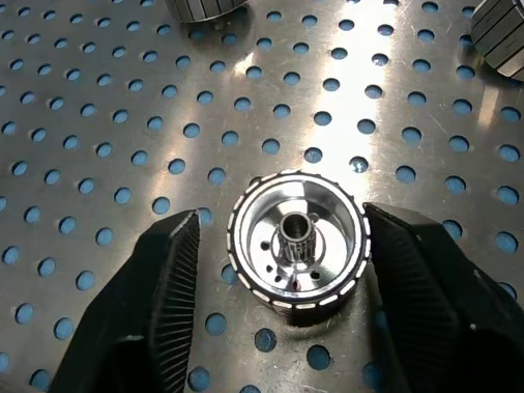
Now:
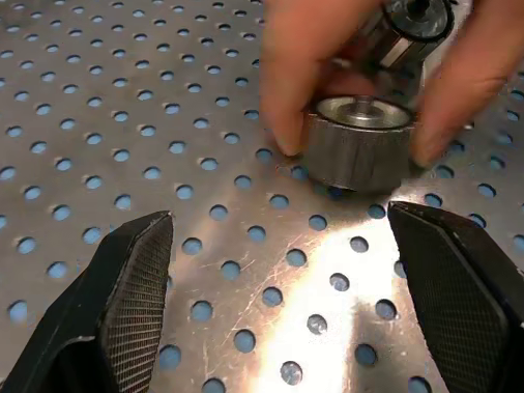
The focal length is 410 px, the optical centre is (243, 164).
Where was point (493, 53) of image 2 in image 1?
out of view
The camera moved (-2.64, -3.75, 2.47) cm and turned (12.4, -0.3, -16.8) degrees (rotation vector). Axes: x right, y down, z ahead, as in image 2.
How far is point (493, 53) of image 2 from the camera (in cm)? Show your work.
Match in image 1: out of view, so can't triangulate
Estimated depth ≈ 11.6 cm
